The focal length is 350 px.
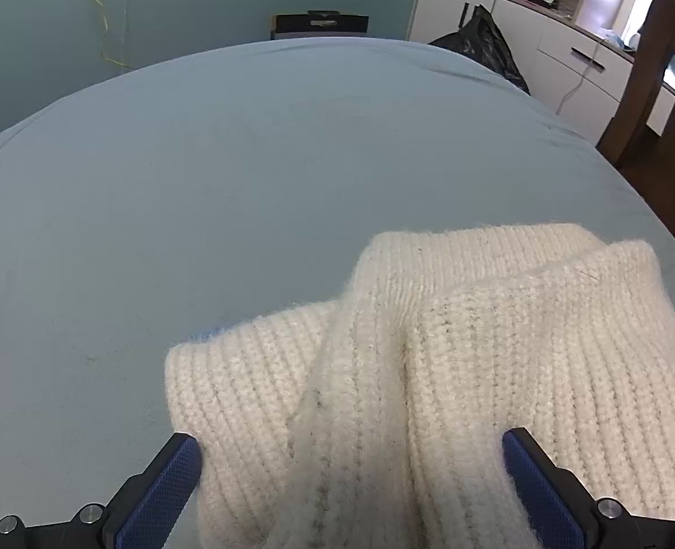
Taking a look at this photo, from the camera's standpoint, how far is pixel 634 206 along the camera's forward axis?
485 mm

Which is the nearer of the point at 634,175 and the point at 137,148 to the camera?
the point at 137,148

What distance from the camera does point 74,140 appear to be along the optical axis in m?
0.424

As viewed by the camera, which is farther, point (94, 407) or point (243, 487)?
point (94, 407)

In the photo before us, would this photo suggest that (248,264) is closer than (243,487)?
No

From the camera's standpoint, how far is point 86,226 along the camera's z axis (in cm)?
31.1

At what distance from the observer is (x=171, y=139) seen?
1.348 ft

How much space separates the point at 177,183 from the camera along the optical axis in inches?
13.93

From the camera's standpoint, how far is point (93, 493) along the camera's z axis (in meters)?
0.167

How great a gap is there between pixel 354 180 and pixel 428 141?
0.155 metres

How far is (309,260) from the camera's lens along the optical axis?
0.297 m

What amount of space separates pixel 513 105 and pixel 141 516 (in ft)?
2.717

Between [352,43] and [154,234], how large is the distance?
710mm

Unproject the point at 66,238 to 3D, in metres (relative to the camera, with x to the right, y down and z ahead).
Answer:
(-0.291, -0.051, 0.300)

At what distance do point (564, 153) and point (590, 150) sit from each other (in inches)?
5.55

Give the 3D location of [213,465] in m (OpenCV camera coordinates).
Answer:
(-0.045, 0.066, 0.107)

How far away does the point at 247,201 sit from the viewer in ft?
1.105
